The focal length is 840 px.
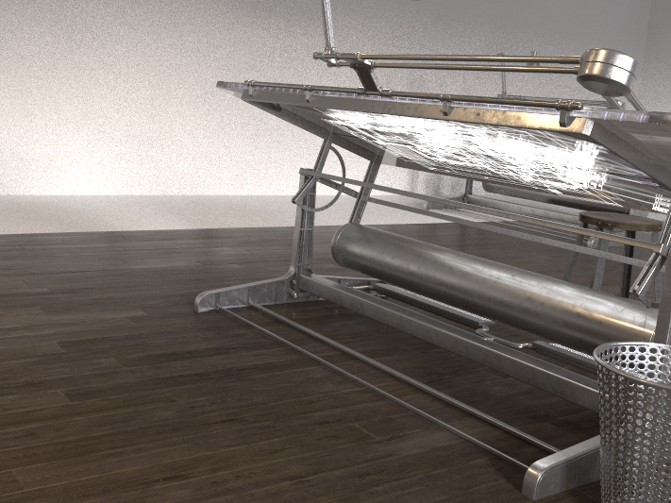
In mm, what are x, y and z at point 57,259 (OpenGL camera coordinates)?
(-1349, -41, -4034)

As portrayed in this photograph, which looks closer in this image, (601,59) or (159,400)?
(601,59)

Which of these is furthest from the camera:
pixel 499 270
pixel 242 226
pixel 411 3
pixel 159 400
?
pixel 411 3

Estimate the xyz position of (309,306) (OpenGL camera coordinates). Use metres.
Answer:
(-0.11, -0.23, -3.57)

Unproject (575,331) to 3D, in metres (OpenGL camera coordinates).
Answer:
(0.73, -0.24, -2.56)

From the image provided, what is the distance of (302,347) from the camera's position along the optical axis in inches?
117

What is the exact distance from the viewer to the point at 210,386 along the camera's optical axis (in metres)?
2.51

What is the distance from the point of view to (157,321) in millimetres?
3148

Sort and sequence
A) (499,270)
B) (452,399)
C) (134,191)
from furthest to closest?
(134,191)
(499,270)
(452,399)

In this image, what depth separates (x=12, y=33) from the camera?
582 cm

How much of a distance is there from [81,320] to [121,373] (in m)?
0.60

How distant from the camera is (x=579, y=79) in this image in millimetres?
1770

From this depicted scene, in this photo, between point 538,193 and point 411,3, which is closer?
point 538,193

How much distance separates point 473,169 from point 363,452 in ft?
4.54

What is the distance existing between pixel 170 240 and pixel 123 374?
7.59 feet

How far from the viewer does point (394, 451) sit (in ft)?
7.11

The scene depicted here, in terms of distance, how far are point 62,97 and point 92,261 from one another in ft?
8.25

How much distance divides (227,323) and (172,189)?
148 inches

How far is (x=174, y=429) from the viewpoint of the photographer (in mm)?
2180

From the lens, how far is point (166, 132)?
262 inches

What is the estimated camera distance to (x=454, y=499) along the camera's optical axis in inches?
76.0

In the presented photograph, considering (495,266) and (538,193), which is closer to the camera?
(495,266)

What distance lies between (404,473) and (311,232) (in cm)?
167
